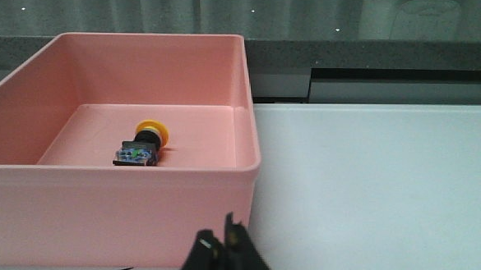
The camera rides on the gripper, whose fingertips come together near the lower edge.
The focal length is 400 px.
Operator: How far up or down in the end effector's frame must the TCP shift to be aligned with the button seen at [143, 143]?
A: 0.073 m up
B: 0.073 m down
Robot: B
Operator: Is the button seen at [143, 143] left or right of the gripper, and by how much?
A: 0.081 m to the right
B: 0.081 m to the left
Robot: B
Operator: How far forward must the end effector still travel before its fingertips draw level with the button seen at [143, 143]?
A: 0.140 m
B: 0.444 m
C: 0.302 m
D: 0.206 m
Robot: C
